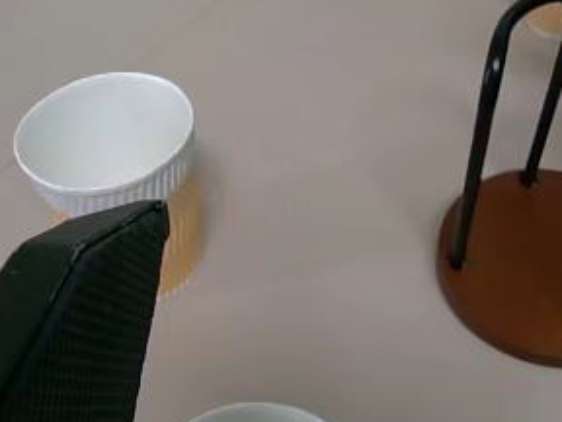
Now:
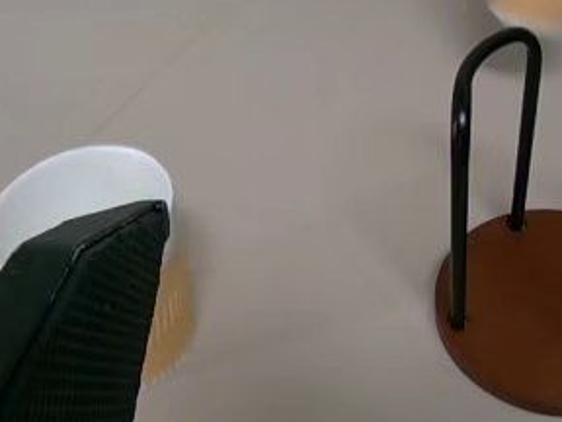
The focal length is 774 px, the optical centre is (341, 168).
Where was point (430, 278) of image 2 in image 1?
[435, 222]
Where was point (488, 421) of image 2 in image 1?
[473, 362]
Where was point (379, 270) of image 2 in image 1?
[386, 218]
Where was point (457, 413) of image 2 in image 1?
[445, 353]
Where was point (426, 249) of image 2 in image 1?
[435, 195]
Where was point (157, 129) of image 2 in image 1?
[188, 70]
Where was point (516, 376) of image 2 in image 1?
[504, 324]
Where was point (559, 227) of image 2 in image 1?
out of view
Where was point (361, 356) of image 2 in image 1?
[360, 293]
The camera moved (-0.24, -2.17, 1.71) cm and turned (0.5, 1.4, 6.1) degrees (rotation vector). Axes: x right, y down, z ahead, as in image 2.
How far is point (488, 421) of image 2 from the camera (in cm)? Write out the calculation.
Match in image 1: (473, 362)
Lens distortion: small
Without the rotation = (473, 362) rotated by (-0.5, -1.4, -6.1) degrees = (474, 354)
Disparity in y = 354 - 421 = -67 px
Pixels from centre = 354 - 168 = 186 px
Depth = (focal length · move down - pixels from centre · move ahead) / disparity = (774 · (-2.17) - 186 · 1.71) / (-67) = (-1679.58 - 318.06) / (-67) = -1997.64 / (-67) = 29.8 cm
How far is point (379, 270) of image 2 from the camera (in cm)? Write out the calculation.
Match in image 1: (386, 218)
Lens distortion: small
Without the rotation = (386, 218) rotated by (-0.5, -1.4, -6.1) degrees = (373, 221)
Disparity in y = 221 - 270 = -49 px
Pixels from centre = 221 - 168 = 53 px
Depth = (focal length · move down - pixels from centre · move ahead) / disparity = (774 · (-2.17) - 53 · 1.71) / (-49) = (-1679.58 - 90.63) / (-49) = -1770.21 / (-49) = 36.1 cm
